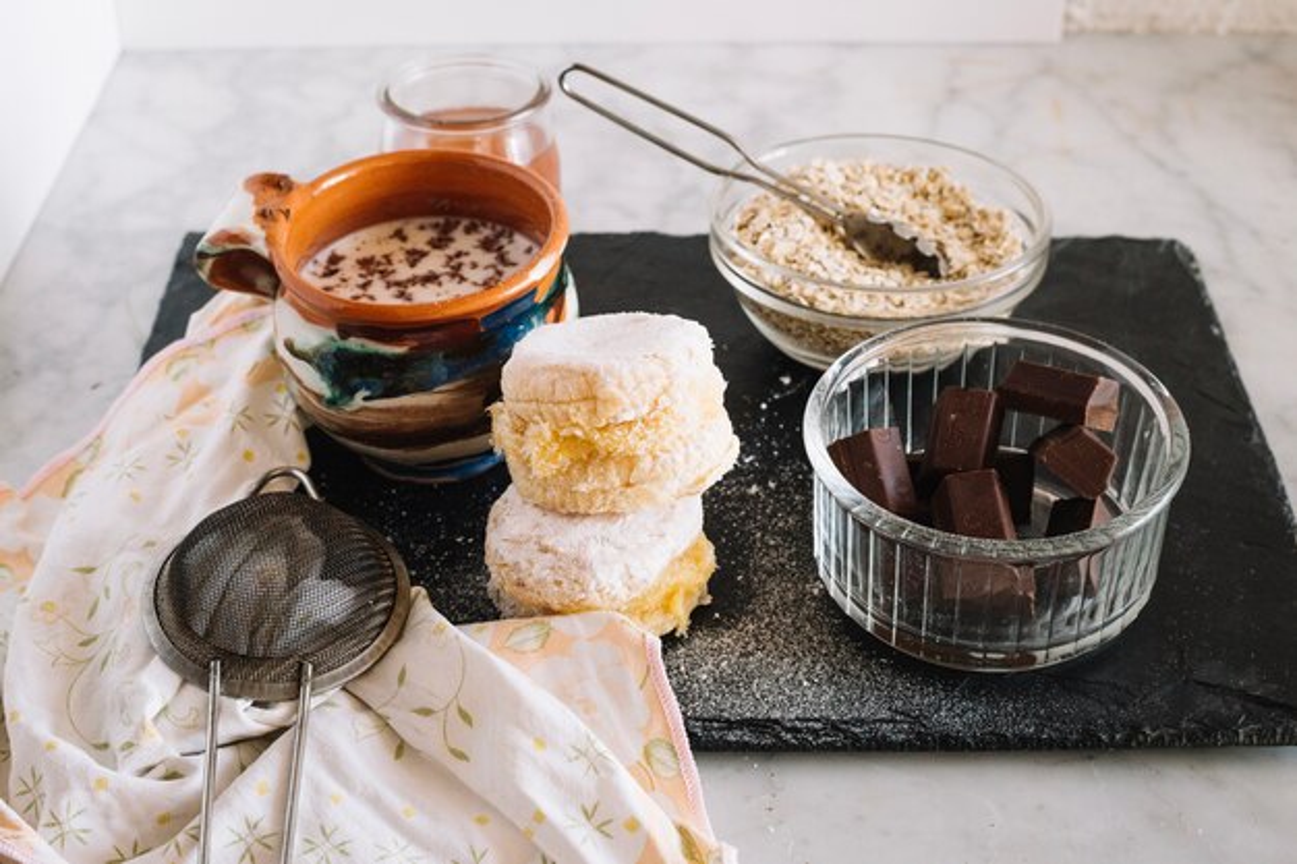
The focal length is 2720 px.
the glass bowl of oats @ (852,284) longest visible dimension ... 11.0 centimetres.
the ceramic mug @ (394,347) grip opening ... 9.8 centimetres.
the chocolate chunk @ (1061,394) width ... 1.5 centimetres.
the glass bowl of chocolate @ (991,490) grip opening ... 10.3 centimetres.
